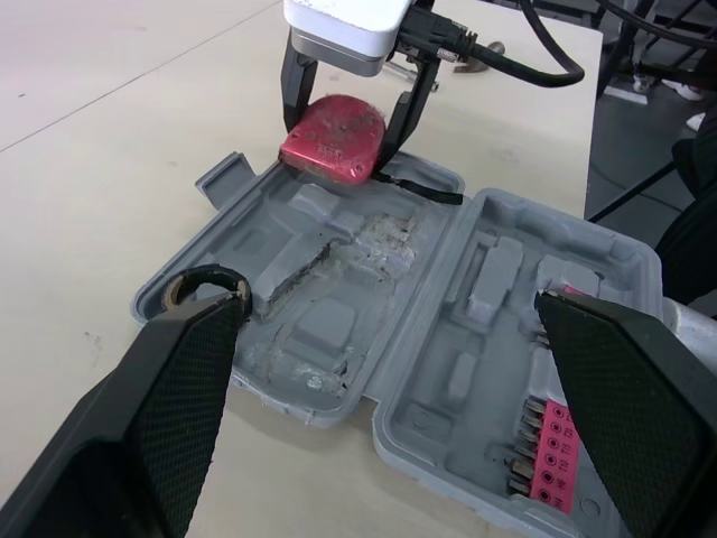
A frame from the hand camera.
The image puts the red tape measure at pixel [333, 139] at a depth of 27.8 cm.
The image puts the spot at [532, 248] at a depth of 28.2 cm.
The image puts the spot at [133, 362] at a depth of 6.6 cm.
The image puts the spot at [399, 512] at a depth of 17.9 cm.
